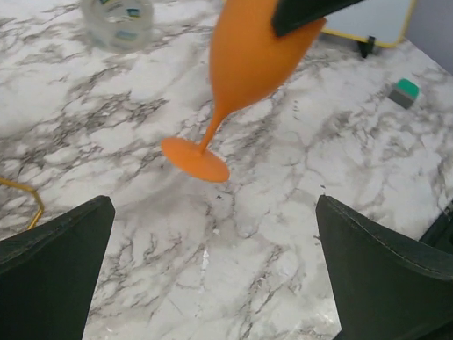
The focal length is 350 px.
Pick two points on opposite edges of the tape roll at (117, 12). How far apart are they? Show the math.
Real size ~ 10.1 cm
Opposite edges: (83, 17), (152, 22)
Size in pixels = sqrt((152 - 83)**2 + (22 - 17)**2) = 69 px
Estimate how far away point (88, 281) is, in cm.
12.3
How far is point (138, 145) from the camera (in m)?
0.461
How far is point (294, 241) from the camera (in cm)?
43.7
